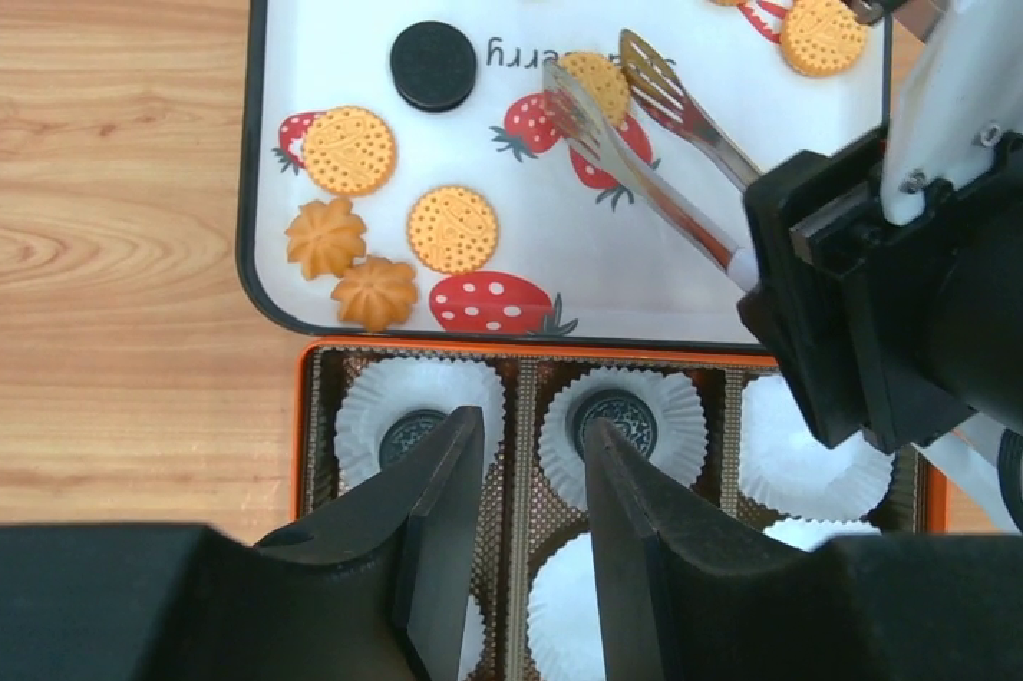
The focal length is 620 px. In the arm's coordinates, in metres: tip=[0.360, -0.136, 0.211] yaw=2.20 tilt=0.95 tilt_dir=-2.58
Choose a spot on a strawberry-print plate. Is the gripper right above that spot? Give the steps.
Strawberry-print plate: at (345, 43)
Spot straight below the gripper: (502, 412)
Offset right in the image ≈ -0.090 m
Offset up in the image ≈ 0.199 m
Image right, in the arm's axes = (cos(yaw), sin(yaw)) = (cos(2.20), sin(2.20)) = (-0.589, 0.808)
Image up, in the arm's axes = (-sin(yaw), cos(yaw)) = (-0.808, -0.589)
Move = offset right * image right + offset up * image up = -0.090 * (-0.589, 0.808) + 0.199 * (-0.808, -0.589) = (-0.108, -0.190) m
Goal = tip + move = (0.360, -0.136) + (-0.108, -0.190) = (0.252, -0.326) m
Length of the move = sqrt((-0.108)^2 + (-0.190)^2) = 0.219 m
Lined up (within 0.02 m)? 0.219 >= 0.02, so no
